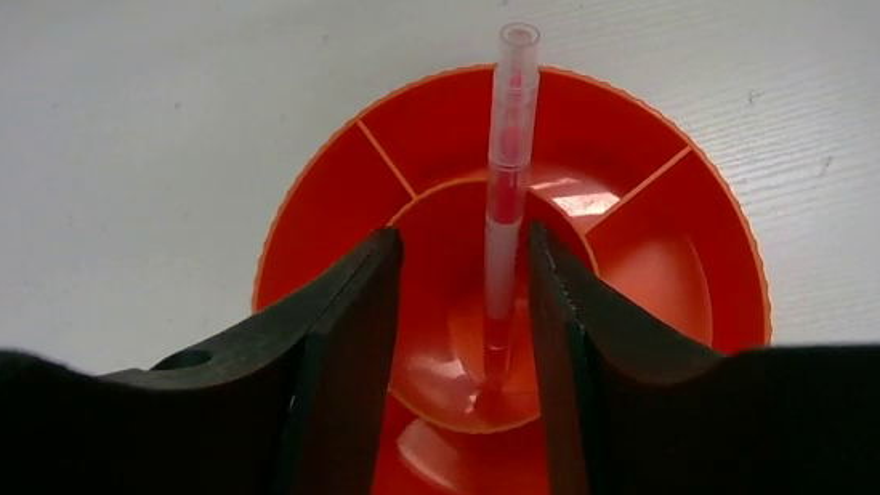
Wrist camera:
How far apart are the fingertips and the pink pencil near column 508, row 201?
1.5 cm.
